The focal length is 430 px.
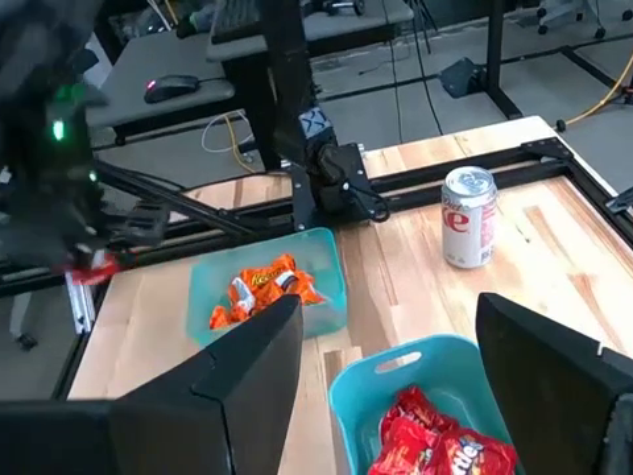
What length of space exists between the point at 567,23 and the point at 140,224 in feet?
12.20

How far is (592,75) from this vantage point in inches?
97.35

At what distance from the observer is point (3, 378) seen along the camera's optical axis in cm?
169.4

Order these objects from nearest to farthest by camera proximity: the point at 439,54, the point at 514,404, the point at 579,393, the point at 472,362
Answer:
the point at 579,393
the point at 514,404
the point at 472,362
the point at 439,54

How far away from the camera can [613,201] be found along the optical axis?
1.759ft

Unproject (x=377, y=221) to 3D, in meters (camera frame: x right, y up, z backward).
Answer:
(0.093, 0.025, -0.636)

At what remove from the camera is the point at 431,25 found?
130.74 inches

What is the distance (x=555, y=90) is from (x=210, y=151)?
84.00 inches

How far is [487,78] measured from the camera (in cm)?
254.6

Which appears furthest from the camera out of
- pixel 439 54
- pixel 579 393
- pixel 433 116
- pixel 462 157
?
pixel 439 54

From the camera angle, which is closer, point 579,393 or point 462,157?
point 579,393

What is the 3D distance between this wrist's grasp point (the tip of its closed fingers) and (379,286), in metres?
0.46

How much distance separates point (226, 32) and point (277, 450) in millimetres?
1020

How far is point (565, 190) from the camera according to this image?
609 mm

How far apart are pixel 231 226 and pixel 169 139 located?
8.327ft

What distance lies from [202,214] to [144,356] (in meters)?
0.20

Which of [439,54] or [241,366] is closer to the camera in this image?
[241,366]

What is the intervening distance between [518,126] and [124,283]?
0.72 metres

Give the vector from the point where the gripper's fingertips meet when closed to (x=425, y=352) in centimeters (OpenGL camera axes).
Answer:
(8.4, -9.2, -29.3)

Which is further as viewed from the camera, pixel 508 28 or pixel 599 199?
pixel 508 28

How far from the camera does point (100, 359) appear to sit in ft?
1.88

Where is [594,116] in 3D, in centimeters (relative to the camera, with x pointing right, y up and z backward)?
(149.4, 65.1, -216.4)

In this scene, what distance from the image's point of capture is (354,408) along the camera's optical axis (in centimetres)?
40.3

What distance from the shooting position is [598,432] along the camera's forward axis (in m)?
0.06

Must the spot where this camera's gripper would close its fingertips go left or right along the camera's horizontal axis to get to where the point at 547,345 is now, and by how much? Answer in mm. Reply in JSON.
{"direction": "right", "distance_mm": 20}

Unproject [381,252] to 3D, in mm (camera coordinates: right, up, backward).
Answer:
(93, -21, -600)

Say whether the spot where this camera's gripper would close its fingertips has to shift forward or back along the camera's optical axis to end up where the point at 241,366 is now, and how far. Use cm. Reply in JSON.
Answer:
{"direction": "back", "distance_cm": 3.9}
